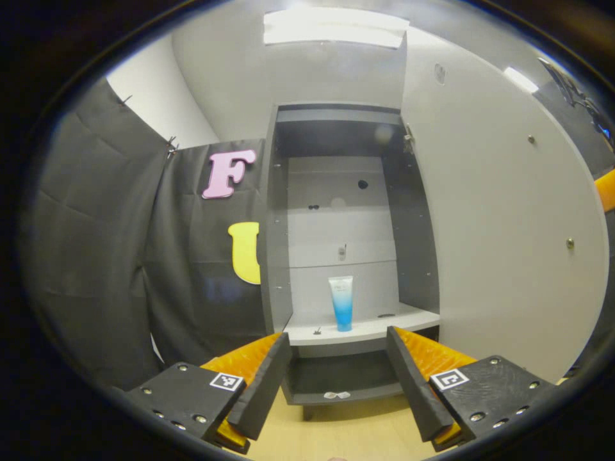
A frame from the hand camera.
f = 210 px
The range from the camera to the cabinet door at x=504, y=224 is 19.1cm.
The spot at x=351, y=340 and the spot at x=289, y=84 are 255.8cm apart.
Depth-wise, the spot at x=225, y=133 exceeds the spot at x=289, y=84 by 81.7cm.
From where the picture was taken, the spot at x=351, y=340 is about 36.7cm away.
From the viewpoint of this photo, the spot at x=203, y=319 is 84.7cm away.
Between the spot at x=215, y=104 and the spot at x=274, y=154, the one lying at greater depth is the spot at x=215, y=104.
